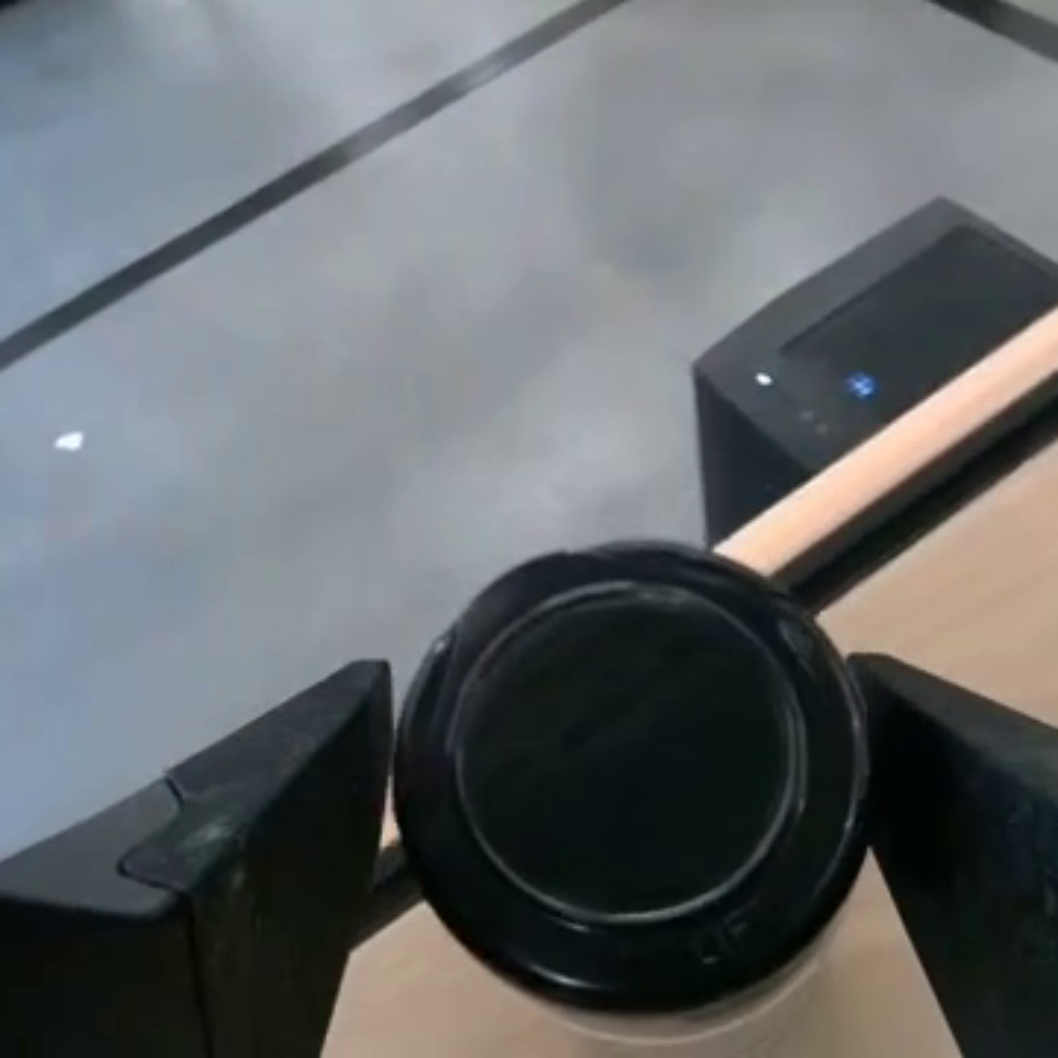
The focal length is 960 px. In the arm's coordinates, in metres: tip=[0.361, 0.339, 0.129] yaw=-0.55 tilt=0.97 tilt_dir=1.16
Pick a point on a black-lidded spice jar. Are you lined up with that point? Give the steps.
Black-lidded spice jar: at (633, 771)
Spot straight below the gripper: (609, 703)
Error right in the picture: about 0.004 m
Error up in the picture: about -0.015 m
Picture right, in the arm's axes = (cos(yaw), sin(yaw)) = (cos(-0.55), sin(-0.55)) = (0.853, -0.523)
Picture up, in the arm's axes = (-sin(yaw), cos(yaw)) = (0.523, 0.853)
Move = error right * picture right + error up * picture up = 0.004 * (0.853, -0.523) + (-0.015) * (0.523, 0.853) = (-0.004, -0.015) m
New position = tip + move = (0.361, 0.339) + (-0.004, -0.015) = (0.357, 0.324) m
Length of the move = sqrt((-0.004)^2 + (-0.015)^2) = 0.016 m
Lined up (within 0.02 m)? 0.016 < 0.02, so yes
